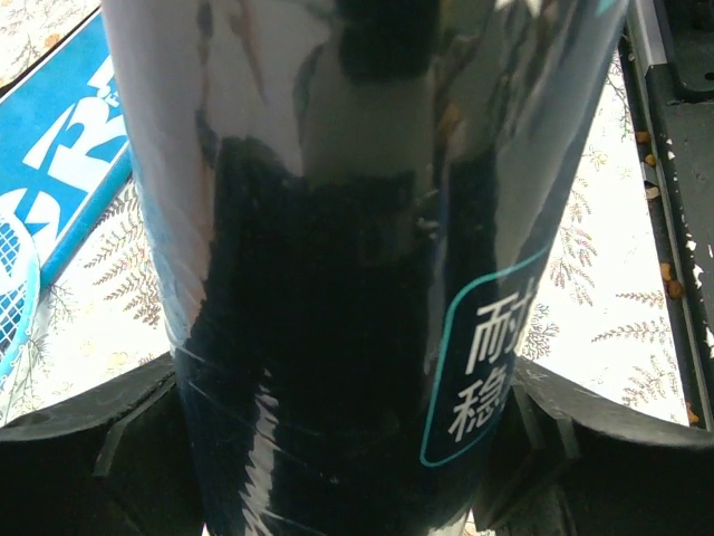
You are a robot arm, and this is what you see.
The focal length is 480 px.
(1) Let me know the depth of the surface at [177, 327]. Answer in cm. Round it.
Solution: 7
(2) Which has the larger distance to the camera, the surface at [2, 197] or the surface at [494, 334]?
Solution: surface at [2, 197]
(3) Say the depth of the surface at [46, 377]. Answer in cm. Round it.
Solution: 32
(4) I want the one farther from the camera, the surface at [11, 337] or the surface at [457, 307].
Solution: surface at [11, 337]
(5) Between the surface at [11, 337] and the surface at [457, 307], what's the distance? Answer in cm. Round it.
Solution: 36
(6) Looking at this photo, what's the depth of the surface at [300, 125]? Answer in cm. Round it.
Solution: 5
